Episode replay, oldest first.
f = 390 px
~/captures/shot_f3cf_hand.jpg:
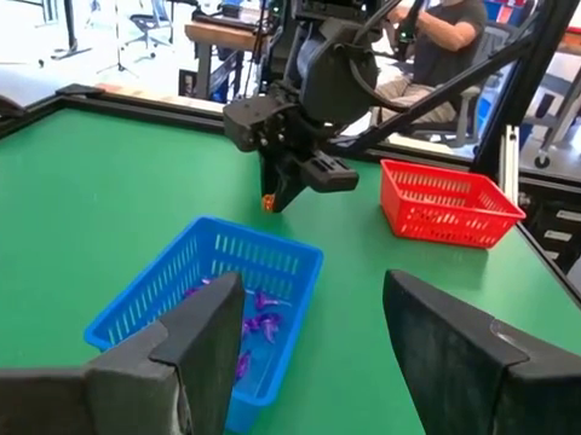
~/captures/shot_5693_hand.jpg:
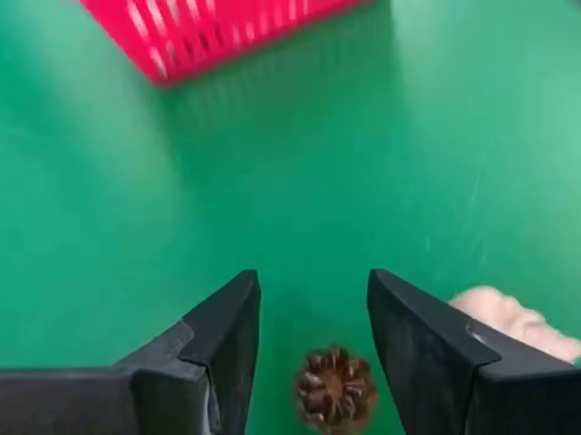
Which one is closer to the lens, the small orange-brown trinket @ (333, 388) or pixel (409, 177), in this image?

the small orange-brown trinket @ (333, 388)

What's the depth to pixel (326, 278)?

approximately 12.6 cm

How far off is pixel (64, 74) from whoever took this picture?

approximately 18.9 cm

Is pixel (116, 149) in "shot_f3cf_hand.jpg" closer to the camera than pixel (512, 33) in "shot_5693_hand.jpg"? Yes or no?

no

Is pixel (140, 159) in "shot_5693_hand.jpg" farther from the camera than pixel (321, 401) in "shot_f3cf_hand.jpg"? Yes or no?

no

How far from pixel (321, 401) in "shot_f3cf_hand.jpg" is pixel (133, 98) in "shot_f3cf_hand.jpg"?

approximately 63.6 cm

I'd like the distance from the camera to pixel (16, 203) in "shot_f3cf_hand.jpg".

approximately 39.9 cm

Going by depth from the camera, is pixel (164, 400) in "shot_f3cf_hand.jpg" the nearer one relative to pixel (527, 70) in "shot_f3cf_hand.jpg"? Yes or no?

yes

